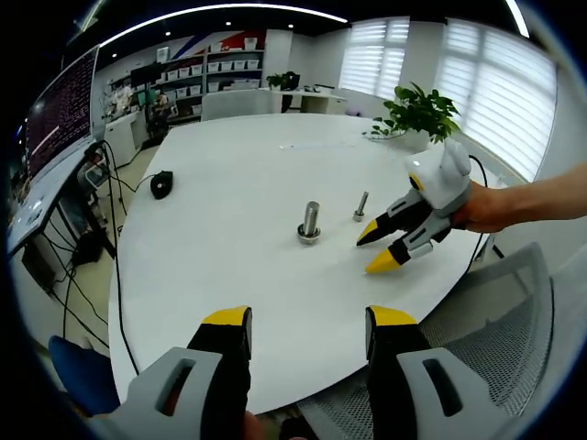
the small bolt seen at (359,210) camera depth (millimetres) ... 353
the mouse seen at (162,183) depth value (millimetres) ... 345
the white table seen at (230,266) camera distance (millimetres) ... 259
